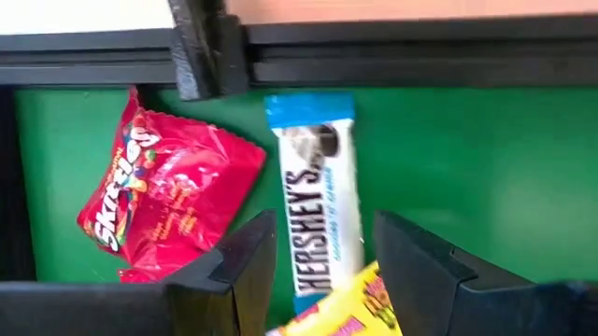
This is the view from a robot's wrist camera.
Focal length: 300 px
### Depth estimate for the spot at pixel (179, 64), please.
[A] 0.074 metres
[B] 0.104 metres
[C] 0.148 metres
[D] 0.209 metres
B

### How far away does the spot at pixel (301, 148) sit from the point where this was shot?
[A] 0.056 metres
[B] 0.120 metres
B

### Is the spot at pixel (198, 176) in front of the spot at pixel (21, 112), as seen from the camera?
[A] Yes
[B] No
A

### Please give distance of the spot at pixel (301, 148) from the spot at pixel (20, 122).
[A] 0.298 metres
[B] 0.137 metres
B

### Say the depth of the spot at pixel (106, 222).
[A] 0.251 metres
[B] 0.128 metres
B

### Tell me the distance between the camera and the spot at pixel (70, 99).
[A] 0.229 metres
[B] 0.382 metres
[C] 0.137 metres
C

